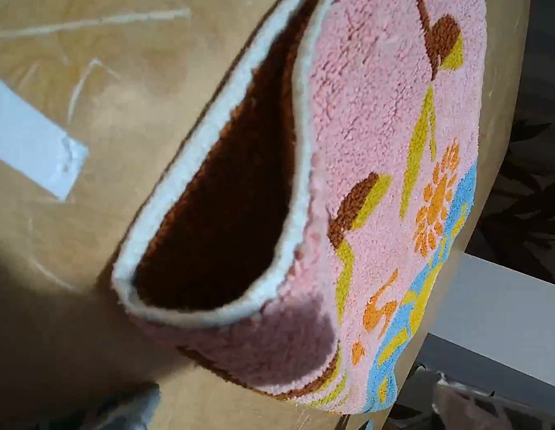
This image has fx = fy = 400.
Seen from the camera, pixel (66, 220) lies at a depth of 0.082 metres.
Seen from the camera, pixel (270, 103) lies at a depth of 0.117 metres.
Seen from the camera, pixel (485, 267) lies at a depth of 0.841 metres.
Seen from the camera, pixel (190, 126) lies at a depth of 0.102 metres.
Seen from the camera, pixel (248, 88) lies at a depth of 0.110 metres.
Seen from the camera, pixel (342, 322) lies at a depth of 0.207 metres.
